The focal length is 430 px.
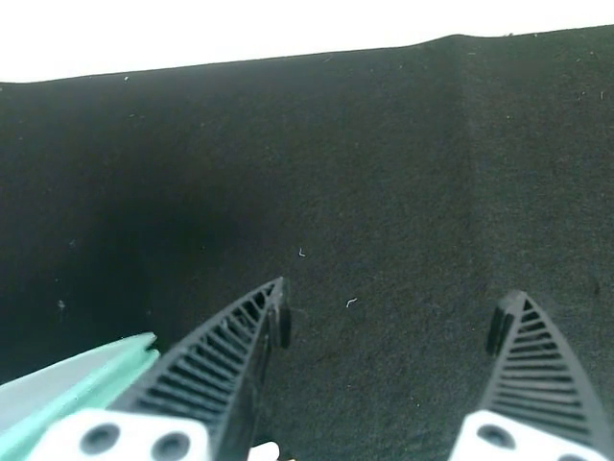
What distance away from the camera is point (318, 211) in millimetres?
336

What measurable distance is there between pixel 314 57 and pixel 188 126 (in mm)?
125

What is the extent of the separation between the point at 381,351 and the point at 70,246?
0.260 m

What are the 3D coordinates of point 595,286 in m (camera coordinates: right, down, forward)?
(0.191, 0.042, 0.287)

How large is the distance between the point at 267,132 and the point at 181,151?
7.5 cm

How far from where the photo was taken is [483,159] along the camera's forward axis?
328mm

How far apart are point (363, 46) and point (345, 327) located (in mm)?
237

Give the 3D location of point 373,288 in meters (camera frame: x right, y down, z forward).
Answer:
(0.049, 0.047, 0.310)

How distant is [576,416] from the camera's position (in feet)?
0.259

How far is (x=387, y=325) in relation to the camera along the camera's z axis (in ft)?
0.984

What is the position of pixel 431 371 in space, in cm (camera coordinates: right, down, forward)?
(8.3, 9.7, 28.6)

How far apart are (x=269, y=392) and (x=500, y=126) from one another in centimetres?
26.0

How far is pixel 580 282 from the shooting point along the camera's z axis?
289mm

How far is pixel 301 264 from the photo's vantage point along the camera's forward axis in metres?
0.324

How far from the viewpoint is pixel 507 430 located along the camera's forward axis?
0.071 metres

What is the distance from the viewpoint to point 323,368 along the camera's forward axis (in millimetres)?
297

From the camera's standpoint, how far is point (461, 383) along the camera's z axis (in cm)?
28.1

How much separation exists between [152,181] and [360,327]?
20.9 cm
